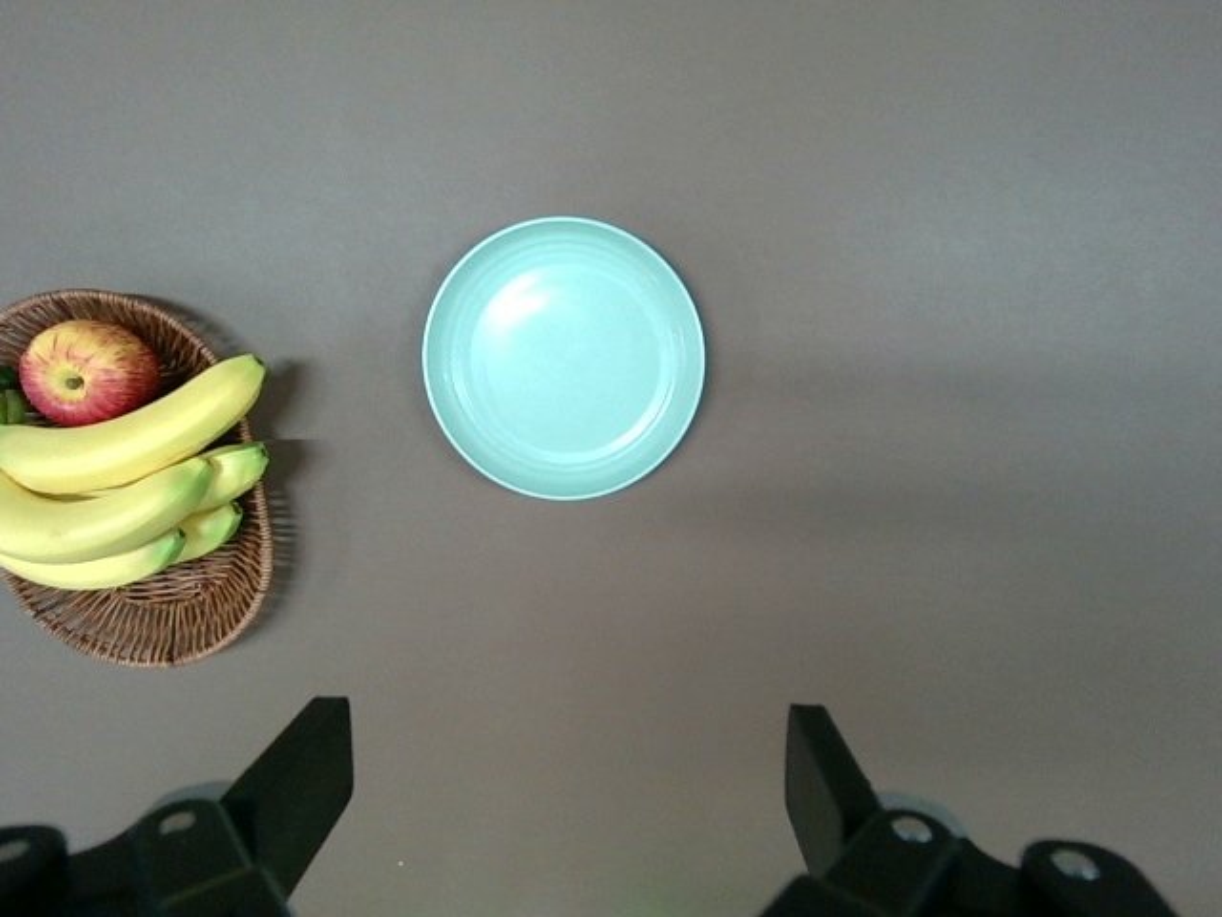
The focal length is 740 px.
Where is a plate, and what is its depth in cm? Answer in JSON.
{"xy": [562, 333], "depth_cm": 53.6}
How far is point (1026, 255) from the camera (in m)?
0.535
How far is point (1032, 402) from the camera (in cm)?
55.9
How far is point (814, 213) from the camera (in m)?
0.526
